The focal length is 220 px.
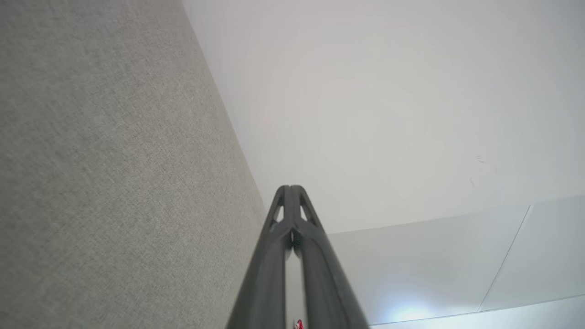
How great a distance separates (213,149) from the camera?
0.327 meters

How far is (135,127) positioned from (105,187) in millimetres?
61

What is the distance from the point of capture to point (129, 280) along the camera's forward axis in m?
0.165

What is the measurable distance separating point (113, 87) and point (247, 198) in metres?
0.291

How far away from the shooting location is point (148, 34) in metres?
0.238

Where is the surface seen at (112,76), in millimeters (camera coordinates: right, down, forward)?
(-149, -66, 181)

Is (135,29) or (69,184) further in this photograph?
(135,29)

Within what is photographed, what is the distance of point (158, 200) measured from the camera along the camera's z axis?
20.4 centimetres

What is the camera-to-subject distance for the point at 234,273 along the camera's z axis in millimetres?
317

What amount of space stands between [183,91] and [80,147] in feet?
0.510

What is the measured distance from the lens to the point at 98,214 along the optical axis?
0.497 ft

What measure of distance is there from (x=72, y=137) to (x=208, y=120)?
0.642 ft

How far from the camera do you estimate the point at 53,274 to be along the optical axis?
12.1cm

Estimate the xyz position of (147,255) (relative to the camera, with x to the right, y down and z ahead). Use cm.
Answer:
(-12.1, 8.3, 18.4)

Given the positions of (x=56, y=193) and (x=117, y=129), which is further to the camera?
(x=117, y=129)

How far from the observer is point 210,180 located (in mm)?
297

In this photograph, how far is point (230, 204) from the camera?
345 mm

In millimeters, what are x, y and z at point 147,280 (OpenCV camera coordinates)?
(-119, 103, 180)

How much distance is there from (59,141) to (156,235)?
0.102 meters

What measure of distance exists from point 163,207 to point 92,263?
2.79 inches

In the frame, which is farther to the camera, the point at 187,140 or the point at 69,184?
the point at 187,140

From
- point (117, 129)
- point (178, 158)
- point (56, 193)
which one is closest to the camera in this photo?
point (56, 193)

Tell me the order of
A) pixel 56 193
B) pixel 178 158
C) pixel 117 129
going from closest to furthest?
1. pixel 56 193
2. pixel 117 129
3. pixel 178 158
